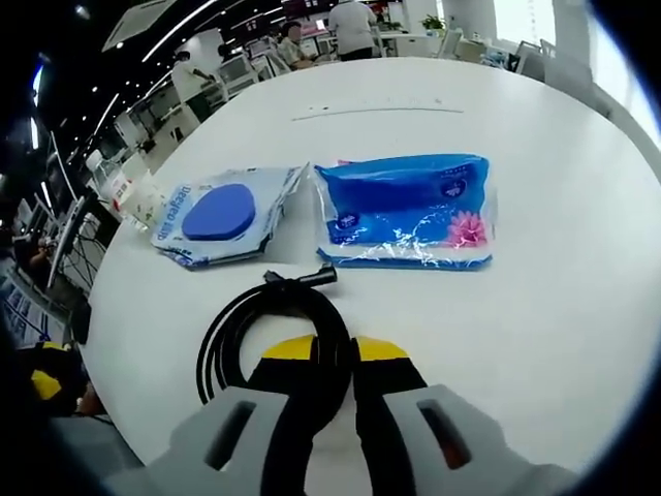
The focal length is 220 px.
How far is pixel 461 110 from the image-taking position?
0.252m

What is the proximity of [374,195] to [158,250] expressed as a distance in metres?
0.279

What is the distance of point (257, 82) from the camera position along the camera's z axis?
197.1cm

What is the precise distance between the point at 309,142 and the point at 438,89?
0.972 feet

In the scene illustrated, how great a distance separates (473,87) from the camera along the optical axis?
0.313m

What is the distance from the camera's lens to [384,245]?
14.9 cm

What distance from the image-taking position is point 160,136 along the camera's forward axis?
10.585 feet

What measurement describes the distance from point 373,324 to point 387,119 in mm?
266

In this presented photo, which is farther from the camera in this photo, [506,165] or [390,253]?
[506,165]

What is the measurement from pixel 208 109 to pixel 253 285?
348.9 cm

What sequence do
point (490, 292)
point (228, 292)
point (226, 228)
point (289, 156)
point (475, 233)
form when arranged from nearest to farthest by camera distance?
point (490, 292)
point (475, 233)
point (228, 292)
point (226, 228)
point (289, 156)

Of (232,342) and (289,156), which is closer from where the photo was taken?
(232,342)

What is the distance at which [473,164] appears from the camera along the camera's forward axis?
0.400 ft

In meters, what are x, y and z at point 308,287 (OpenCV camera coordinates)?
(-0.016, 0.027, 0.134)

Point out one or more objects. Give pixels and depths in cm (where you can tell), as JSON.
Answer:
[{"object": "wipes pack", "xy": [221, 213], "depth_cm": 20.5}, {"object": "black cable", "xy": [271, 319]}, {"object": "blue tissue pack", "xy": [404, 211], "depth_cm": 15.2}, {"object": "bottle", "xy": [122, 192]}]

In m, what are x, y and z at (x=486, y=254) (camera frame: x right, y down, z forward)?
(0.108, 0.007, 0.128)

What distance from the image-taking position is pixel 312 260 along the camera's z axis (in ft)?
0.531

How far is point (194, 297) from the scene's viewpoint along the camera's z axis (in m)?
0.168
